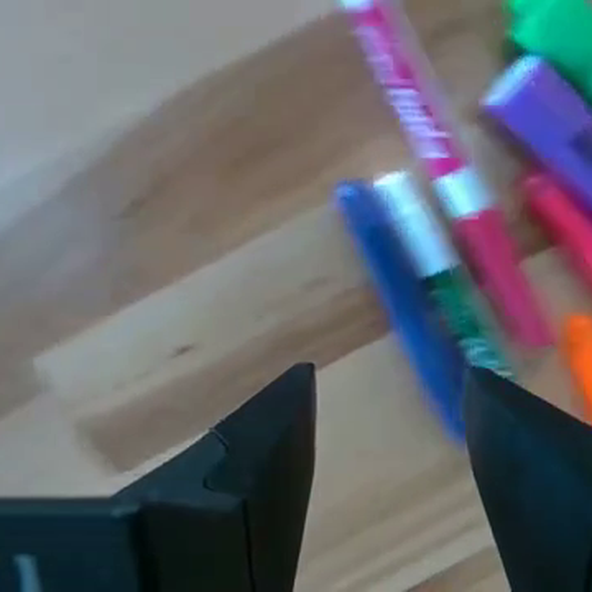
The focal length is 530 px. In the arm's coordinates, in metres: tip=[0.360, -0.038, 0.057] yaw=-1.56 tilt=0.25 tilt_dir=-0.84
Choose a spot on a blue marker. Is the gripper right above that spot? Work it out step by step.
Blue marker: at (433, 354)
Going straight down, the gripper lands at: (351, 333)
Error right in the picture ≈ 0.023 m
Error up in the picture ≈ -0.005 m
Picture right, in the arm's axes = (cos(yaw), sin(yaw)) = (cos(-1.56), sin(-1.56)) = (0.011, -1.000)
Picture up, in the arm's axes = (-sin(yaw), cos(yaw)) = (1.000, 0.011)
Move = error right × picture right + error up × picture up = 0.023 × (0.011, -1.000) + (-0.005) × (1.000, 0.011) = (-0.005, -0.023) m
Target = tip + move = (0.360, -0.038) + (-0.005, -0.023) = (0.355, -0.061) m
Distance to move = √((-0.005)² + (-0.023)²) = 0.024 m
Lined up (within 0.02 m)? 0.024 ≥ 0.02, so no
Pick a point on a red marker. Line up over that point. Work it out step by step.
Red marker: at (382, 32)
Going straight down, the gripper lands at: (351, 333)
Error right in the picture ≈ 0.007 m
Error up in the picture ≈ 0.083 m
Picture right, in the arm's axes = (cos(yaw), sin(yaw)) = (cos(-1.56), sin(-1.56)) = (0.011, -1.000)
Picture up, in the arm's axes = (-sin(yaw), cos(yaw)) = (1.000, 0.011)
Move = error right × picture right + error up × picture up = 0.007 × (0.011, -1.000) + 0.083 × (1.000, 0.011) = (0.083, -0.006) m
Target = tip + move = (0.360, -0.038) + (0.083, -0.006) = (0.443, -0.044) m
Distance to move = √(0.083² + (-0.006)²) = 0.083 m
Already lined up (within 0.02 m)? 0.083 ≥ 0.02, so no
